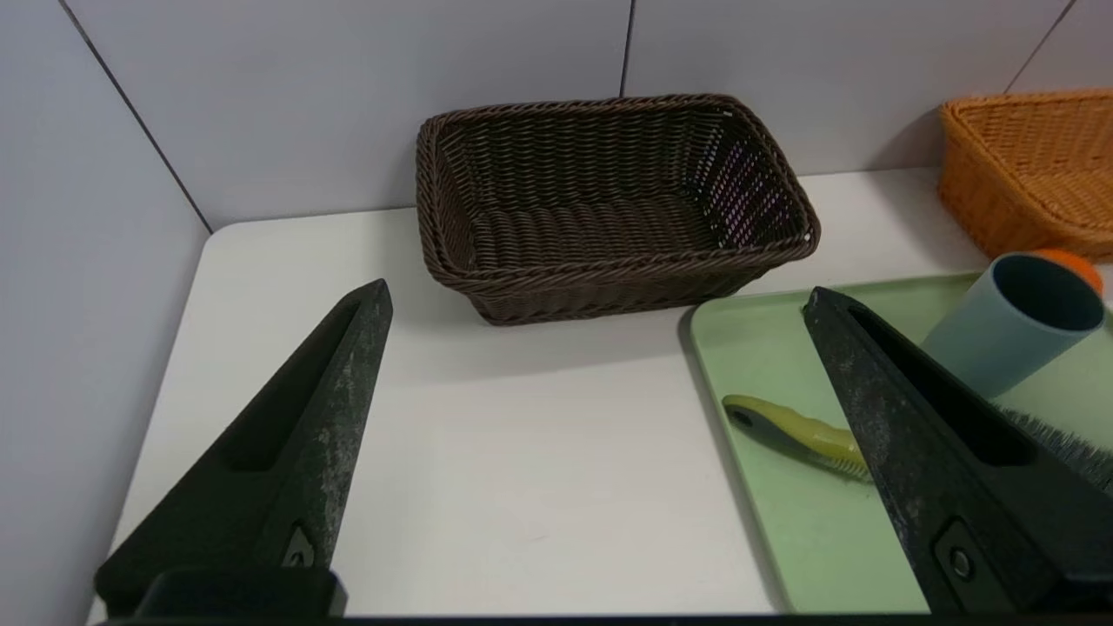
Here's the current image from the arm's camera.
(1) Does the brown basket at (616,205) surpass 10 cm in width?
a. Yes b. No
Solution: a. Yes
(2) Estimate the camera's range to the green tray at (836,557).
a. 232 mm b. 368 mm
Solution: b. 368 mm
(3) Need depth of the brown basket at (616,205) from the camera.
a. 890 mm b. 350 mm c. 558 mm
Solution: c. 558 mm
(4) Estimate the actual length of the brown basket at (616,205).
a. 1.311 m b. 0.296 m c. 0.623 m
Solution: b. 0.296 m
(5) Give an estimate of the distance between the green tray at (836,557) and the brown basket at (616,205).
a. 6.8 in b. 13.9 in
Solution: b. 13.9 in
